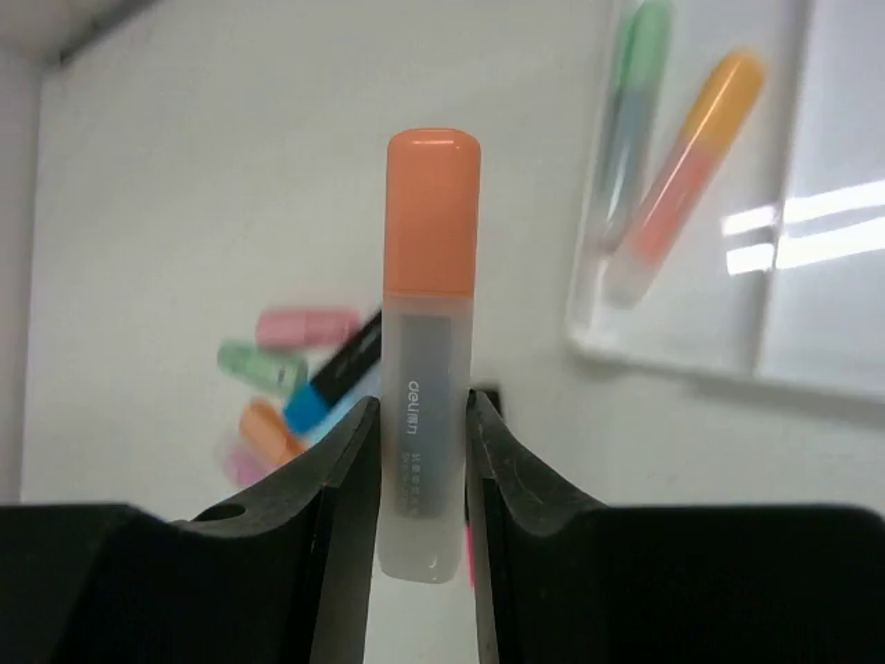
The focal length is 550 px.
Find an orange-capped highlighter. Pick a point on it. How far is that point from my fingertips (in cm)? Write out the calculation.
Where the fingertips would meet: pixel (426, 406), depth ≈ 14.9 cm
Orange-capped highlighter: pixel (729, 93), depth ≈ 24.5 cm
Forward = object depth - fingertip depth = 24.5 - 14.9 = 9.6 cm
Right of the fingertips ≈ 13.4 cm
Down from the fingertips ≈ -12.9 cm
Distance = √(forward² + right² + down²) = √(9.6² + 13.4² + (-12.9)²) = 20.9 cm
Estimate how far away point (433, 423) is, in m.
0.145
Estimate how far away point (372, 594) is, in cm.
32.7
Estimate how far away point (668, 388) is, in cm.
26.0
